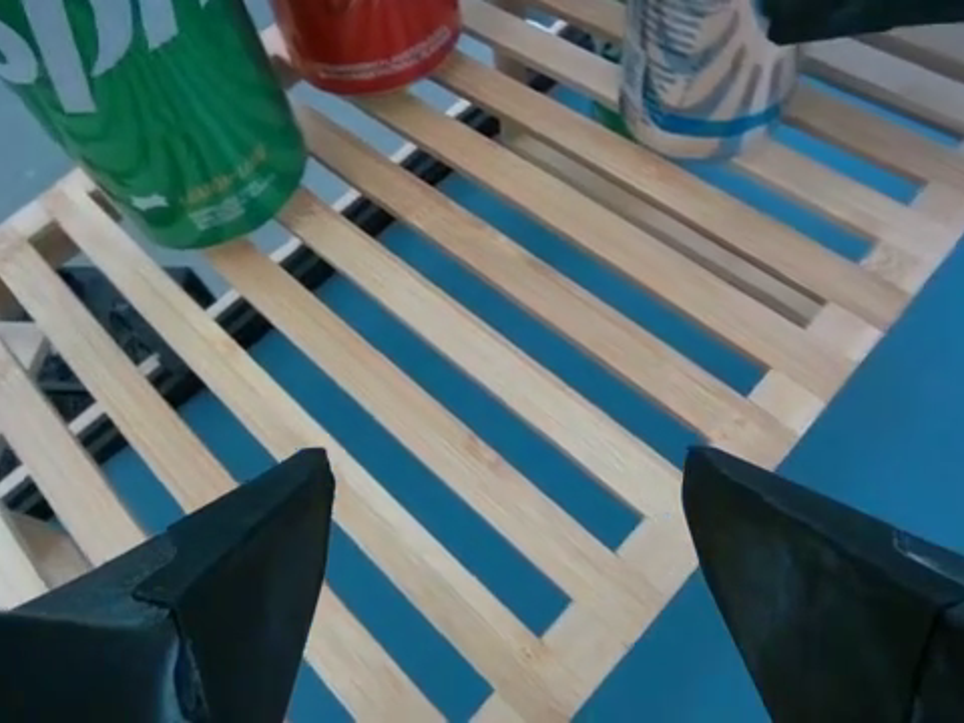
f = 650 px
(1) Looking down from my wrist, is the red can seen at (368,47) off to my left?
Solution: yes
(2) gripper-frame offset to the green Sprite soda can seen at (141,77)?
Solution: left: 0.09 metres, up: 0.07 metres, forward: 0.08 metres
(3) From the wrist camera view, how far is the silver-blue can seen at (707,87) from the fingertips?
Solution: 0.14 metres
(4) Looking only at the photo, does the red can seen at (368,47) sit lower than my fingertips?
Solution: no
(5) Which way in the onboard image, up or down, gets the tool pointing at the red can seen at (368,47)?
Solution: up
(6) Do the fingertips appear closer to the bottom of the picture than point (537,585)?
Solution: no
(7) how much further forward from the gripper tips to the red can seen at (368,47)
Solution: 0.14 metres
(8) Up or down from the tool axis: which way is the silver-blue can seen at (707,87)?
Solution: up
